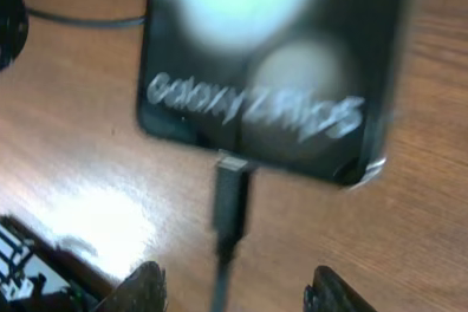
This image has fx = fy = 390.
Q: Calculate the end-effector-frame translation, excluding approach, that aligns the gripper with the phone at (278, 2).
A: 0.009 m right / 0.064 m up
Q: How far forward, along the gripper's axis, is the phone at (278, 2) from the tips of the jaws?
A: 0.019 m
